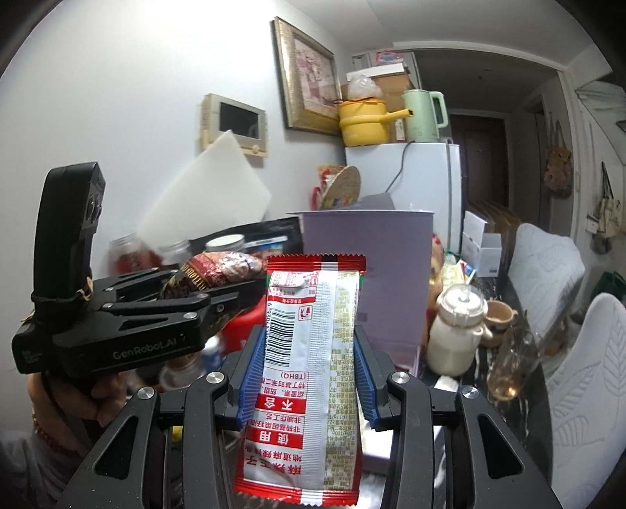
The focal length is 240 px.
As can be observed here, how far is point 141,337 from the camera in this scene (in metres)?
0.088

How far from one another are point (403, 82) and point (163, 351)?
4.276 feet

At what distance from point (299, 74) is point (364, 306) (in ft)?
2.688

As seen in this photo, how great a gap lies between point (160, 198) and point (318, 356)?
1.537 ft

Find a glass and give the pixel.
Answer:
[513, 364]

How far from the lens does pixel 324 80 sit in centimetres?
84.3

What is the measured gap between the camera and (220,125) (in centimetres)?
48.6

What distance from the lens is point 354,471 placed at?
0.239 ft

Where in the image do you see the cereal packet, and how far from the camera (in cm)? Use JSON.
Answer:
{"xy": [223, 270], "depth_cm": 15.9}

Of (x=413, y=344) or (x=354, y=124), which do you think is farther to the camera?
(x=354, y=124)

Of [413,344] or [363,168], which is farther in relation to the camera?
[363,168]

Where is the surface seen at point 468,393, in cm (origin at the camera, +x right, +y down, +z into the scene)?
(5.4, 4.3, 6.0)

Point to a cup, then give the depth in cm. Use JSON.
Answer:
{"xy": [499, 313], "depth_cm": 39.4}

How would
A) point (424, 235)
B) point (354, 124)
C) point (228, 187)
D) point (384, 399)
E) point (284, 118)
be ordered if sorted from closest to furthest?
1. point (384, 399)
2. point (424, 235)
3. point (228, 187)
4. point (284, 118)
5. point (354, 124)

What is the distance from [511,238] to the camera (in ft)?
2.170

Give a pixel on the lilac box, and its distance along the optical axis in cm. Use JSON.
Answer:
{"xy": [391, 274], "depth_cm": 36.9}

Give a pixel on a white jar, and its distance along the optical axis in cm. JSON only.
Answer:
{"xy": [456, 333], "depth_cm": 31.6}

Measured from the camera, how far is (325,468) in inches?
2.92

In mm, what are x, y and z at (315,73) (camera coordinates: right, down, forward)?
(30, -816, 774)

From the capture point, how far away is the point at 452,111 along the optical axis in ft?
8.357

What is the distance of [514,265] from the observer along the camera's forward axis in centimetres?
61.7

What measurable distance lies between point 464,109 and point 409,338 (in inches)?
150.41
